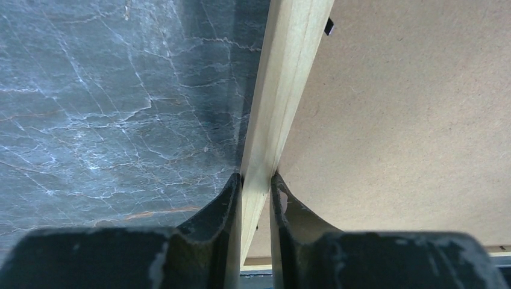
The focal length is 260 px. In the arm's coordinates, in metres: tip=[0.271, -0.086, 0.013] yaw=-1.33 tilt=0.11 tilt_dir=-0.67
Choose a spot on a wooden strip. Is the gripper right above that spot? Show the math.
Wooden strip: at (297, 16)
Spot straight below the gripper: (256, 177)
Gap right in the picture ≈ 0.013 m
Gap up in the picture ≈ 0.091 m
Picture right, in the arm's axes = (cos(yaw), sin(yaw)) = (cos(-1.33), sin(-1.33)) = (0.238, -0.971)
Picture up, in the arm's axes = (-sin(yaw), cos(yaw)) = (0.971, 0.238)
Move = gap right × picture right + gap up × picture up = 0.013 × (0.238, -0.971) + 0.091 × (0.971, 0.238) = (0.091, 0.009) m
Goal = tip + move = (0.271, -0.086) + (0.091, 0.009) = (0.362, -0.077) m
Length of the move = √(0.091² + 0.009²) = 0.091 m
Lined up (within 0.02 m)? 0.091 ≥ 0.02, so no
